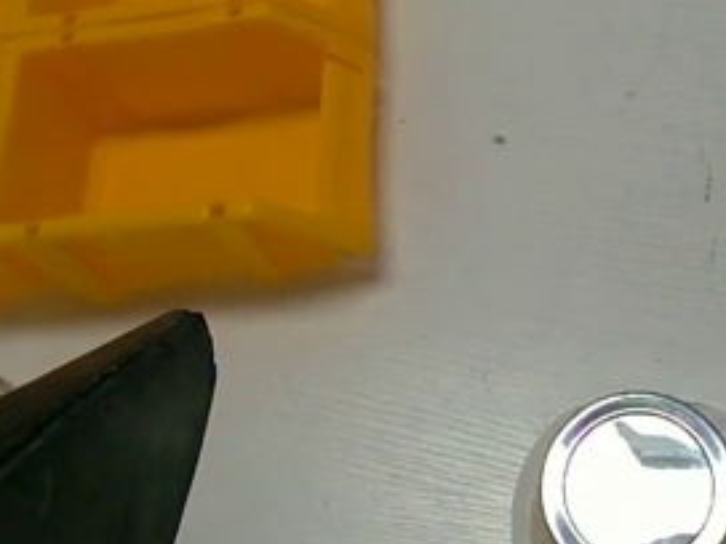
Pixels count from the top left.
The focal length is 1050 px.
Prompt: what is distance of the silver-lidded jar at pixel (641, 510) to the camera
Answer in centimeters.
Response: approx. 34.8 centimeters

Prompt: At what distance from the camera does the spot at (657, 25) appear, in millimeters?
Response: approx. 550 millimeters

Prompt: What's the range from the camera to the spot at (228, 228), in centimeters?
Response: approx. 49.0 centimeters

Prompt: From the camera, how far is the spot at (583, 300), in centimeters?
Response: approx. 49.6 centimeters

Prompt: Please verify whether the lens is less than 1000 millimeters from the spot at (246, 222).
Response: yes

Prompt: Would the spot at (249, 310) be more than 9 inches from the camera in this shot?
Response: yes

